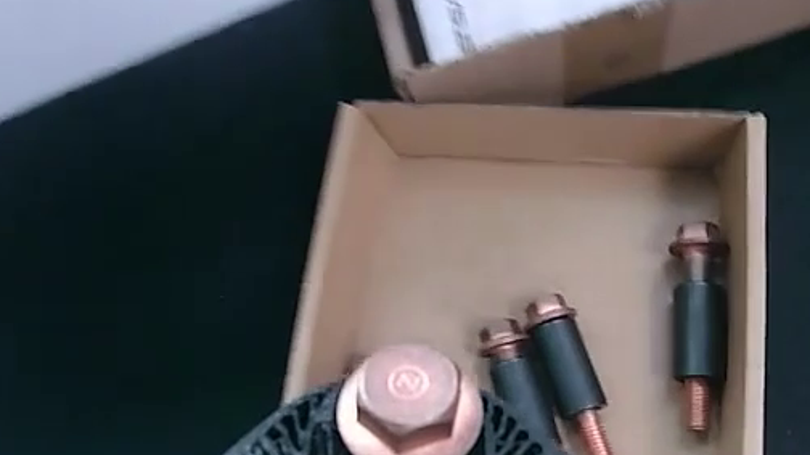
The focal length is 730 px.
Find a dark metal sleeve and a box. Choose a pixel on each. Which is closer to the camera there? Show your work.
Dark metal sleeve: pixel (560, 344), depth ≈ 26.0 cm
Box: pixel (463, 209), depth ≈ 30.1 cm
Depths: 26.0 < 30.1
Closer to the camera: dark metal sleeve
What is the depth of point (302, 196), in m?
0.326
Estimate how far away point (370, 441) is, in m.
0.115
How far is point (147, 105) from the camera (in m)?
0.362
